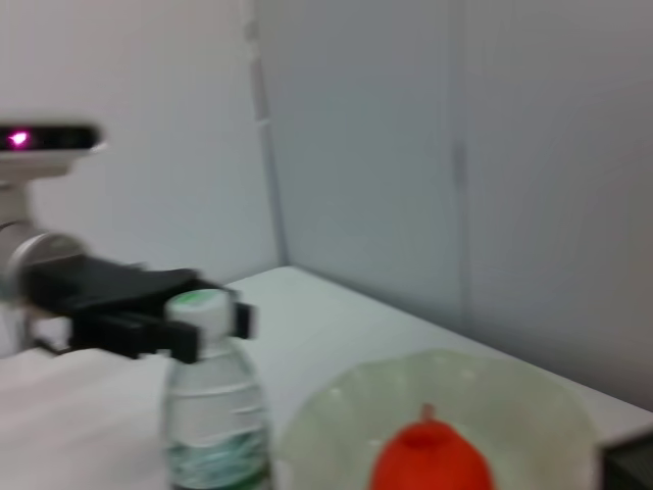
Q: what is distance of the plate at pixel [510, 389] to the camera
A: 499 mm.
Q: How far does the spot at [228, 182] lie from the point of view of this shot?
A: 932 mm.
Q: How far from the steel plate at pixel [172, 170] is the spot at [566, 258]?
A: No steel plate in view, so I can't say.
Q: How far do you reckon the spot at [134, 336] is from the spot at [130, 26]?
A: 582 mm.
